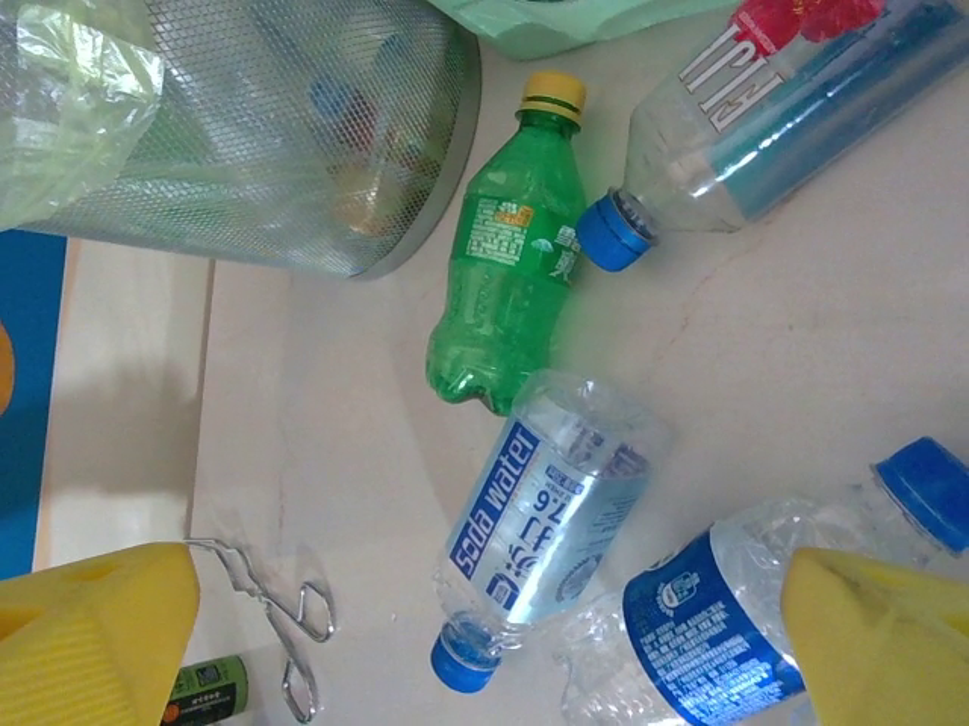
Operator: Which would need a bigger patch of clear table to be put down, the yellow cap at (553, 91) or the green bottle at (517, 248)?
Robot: the green bottle
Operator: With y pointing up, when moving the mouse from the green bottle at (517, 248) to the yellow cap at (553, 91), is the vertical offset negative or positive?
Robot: positive
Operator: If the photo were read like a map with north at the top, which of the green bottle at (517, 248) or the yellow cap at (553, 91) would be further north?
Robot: the yellow cap
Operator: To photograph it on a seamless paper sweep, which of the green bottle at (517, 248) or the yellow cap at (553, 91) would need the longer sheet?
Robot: the green bottle
